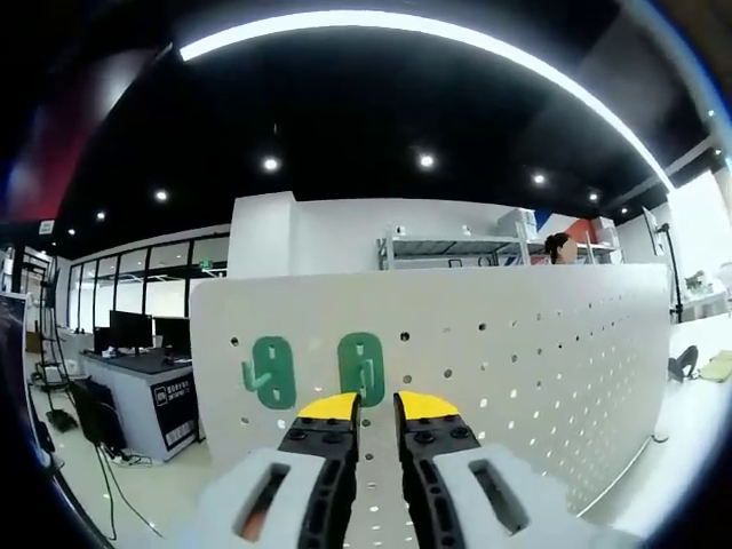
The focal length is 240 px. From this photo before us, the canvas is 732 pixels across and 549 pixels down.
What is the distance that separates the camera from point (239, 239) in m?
2.305

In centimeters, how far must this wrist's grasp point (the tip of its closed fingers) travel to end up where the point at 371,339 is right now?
1.9

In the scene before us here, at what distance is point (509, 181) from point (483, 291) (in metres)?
3.553

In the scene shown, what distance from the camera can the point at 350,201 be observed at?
280.3 centimetres

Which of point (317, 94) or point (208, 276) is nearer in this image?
point (317, 94)

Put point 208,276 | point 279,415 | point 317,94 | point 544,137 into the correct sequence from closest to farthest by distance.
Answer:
point 279,415 < point 317,94 < point 544,137 < point 208,276

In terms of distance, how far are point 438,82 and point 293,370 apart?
247.0cm

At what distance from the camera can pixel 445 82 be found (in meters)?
1.599

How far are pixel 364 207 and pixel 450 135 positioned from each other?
4.387 ft

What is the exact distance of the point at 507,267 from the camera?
14.9cm

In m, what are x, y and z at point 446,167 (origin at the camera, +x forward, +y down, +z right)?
(2.697, -1.403, 0.929)

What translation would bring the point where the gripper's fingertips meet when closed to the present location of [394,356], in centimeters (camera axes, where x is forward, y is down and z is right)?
(0.9, -0.7, 1.5)

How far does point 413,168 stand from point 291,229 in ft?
5.358

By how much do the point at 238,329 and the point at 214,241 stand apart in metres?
3.707

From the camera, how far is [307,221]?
8.878 ft

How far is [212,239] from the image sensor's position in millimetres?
3008

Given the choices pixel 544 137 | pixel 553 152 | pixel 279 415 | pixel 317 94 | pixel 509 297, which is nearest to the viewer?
pixel 279 415

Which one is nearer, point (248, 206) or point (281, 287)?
point (281, 287)

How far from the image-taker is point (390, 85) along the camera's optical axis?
1684mm

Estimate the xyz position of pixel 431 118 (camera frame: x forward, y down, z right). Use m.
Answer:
(2.052, -1.675, 0.617)

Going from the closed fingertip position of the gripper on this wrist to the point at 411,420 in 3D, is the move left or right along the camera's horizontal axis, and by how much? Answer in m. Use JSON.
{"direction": "right", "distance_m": 0.017}

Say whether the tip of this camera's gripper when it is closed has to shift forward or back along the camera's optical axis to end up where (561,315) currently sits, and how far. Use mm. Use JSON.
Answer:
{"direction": "forward", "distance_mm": 23}

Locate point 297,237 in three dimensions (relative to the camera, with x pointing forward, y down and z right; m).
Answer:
(2.654, -0.485, -0.854)

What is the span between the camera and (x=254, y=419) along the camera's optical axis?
4.67 inches

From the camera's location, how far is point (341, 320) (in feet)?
0.441

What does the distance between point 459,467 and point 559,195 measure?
4.538 meters

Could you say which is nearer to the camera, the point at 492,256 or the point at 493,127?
the point at 493,127
